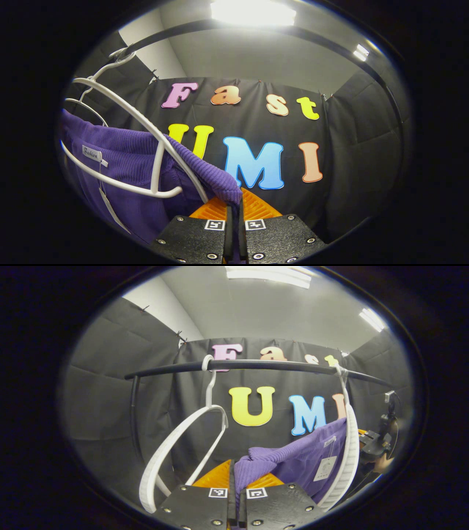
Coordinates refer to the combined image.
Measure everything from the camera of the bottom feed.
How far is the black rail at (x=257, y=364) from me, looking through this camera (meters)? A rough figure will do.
around 0.17 meters
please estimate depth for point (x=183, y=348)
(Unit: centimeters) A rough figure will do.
around 106 centimeters
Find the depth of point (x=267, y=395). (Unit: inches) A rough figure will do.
around 32 inches
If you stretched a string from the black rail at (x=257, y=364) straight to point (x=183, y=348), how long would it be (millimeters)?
around 1189 millimeters
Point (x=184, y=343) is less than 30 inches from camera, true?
no
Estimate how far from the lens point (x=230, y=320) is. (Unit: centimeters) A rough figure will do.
around 181 centimeters
